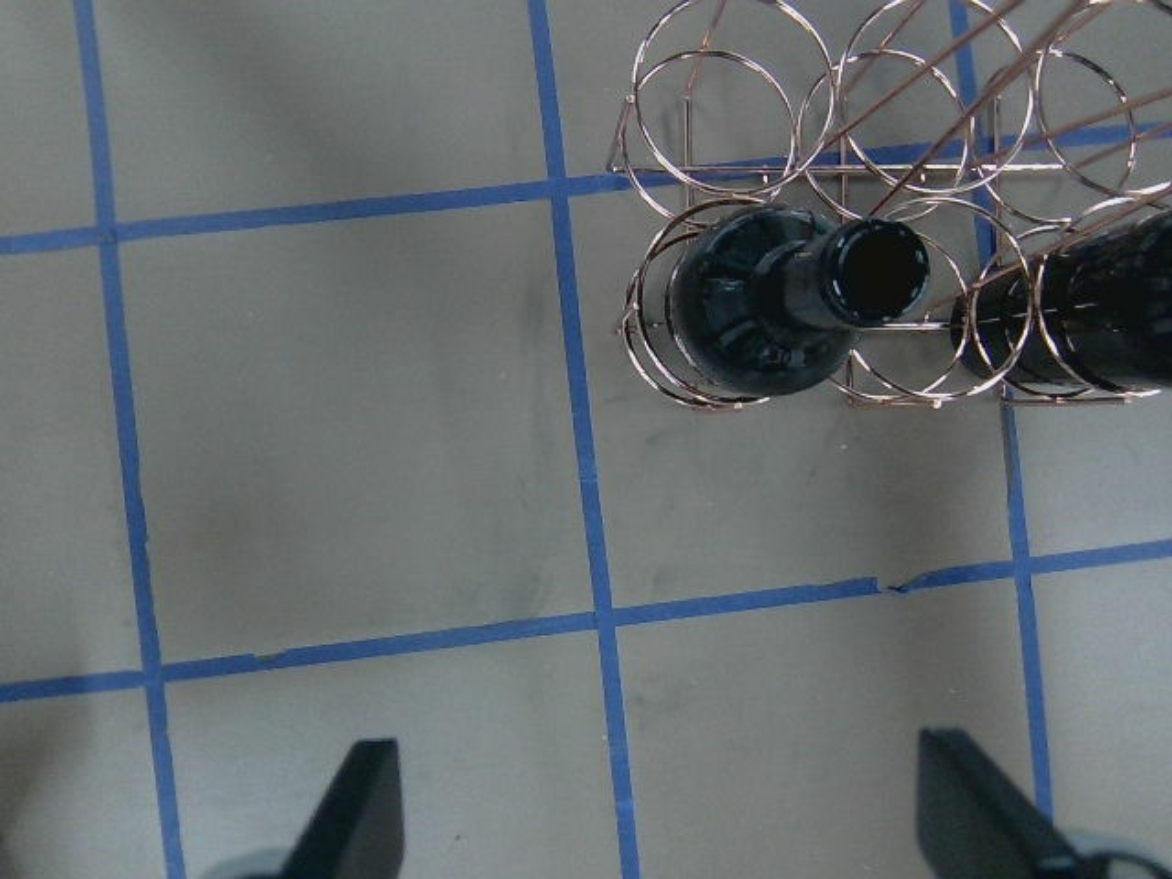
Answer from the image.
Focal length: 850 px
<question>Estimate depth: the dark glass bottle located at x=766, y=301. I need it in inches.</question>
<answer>10.8 inches</answer>
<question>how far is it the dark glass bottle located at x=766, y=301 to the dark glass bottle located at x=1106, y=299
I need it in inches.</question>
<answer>6.2 inches</answer>
